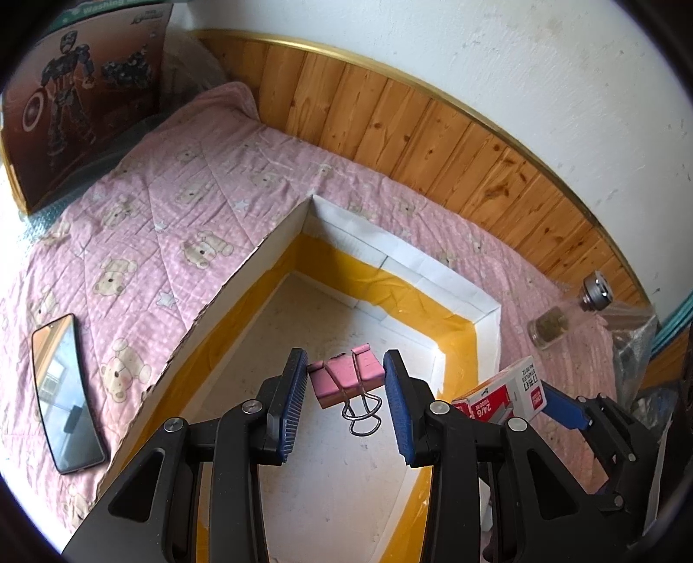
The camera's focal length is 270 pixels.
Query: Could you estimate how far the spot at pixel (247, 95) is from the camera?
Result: 18.1 inches
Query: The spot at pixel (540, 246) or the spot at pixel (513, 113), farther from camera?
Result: the spot at pixel (540, 246)
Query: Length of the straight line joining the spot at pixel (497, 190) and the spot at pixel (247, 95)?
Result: 23.4 inches
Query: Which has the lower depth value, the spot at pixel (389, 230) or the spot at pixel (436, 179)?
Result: the spot at pixel (389, 230)
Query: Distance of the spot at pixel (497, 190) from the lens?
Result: 19.1 inches
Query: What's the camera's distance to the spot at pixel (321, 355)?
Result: 10.9 inches
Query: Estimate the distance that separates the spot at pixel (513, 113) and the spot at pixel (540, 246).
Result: 13.3 inches
